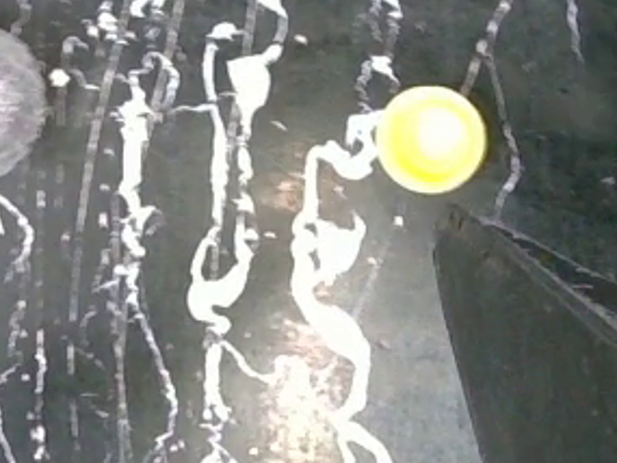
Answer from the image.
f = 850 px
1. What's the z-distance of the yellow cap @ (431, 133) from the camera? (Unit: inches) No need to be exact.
10 in
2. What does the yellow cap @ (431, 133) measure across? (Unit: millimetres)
33 mm
